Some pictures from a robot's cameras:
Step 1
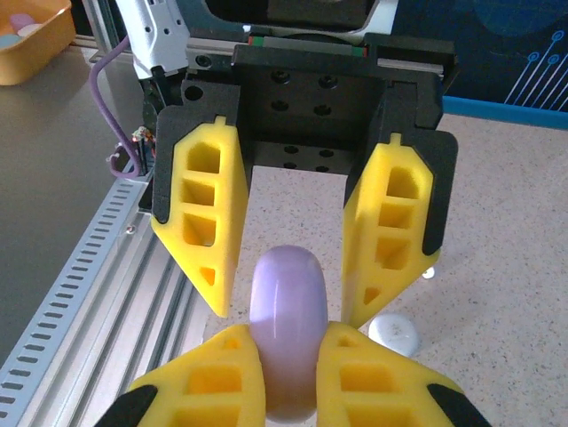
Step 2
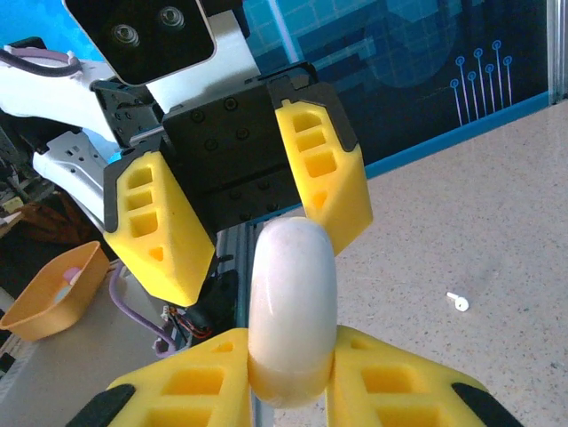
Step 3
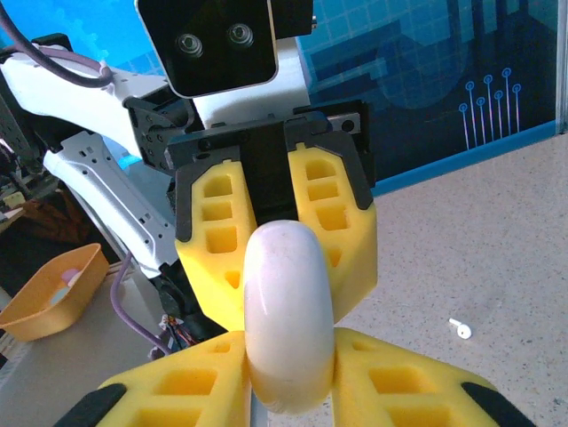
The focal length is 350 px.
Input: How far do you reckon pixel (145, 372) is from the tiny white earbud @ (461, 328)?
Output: around 16.2 inches
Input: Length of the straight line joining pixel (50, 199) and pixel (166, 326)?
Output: around 81.2 inches
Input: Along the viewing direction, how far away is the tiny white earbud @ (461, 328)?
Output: around 15.6 inches
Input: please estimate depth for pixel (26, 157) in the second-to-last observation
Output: around 16.0 inches
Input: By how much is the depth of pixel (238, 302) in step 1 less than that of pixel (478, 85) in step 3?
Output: 13.0 inches
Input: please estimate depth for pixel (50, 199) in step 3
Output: around 83.1 inches
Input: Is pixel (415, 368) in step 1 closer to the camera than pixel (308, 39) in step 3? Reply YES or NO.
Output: YES
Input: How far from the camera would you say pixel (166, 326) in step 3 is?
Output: around 19.9 inches
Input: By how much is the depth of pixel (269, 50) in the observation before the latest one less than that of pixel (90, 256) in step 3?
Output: 7.8 inches
